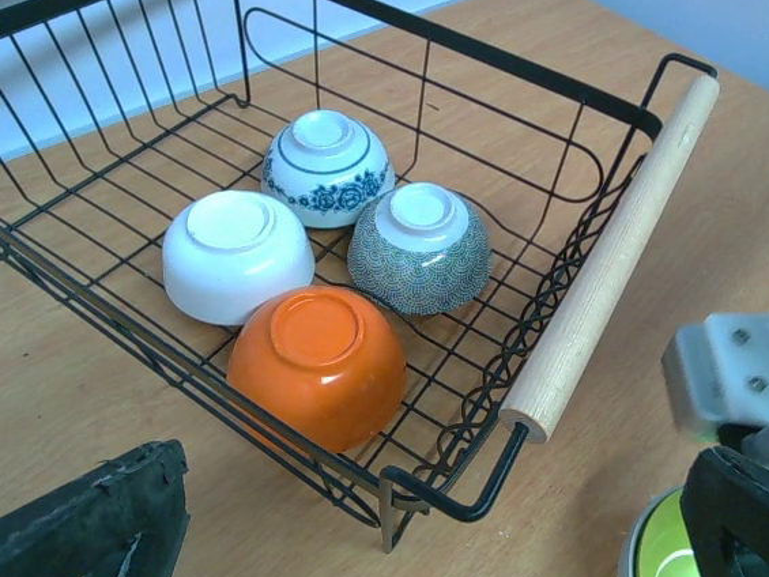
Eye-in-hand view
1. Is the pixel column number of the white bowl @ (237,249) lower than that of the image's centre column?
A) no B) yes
B) yes
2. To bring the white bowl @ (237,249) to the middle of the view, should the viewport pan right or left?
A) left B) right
A) left
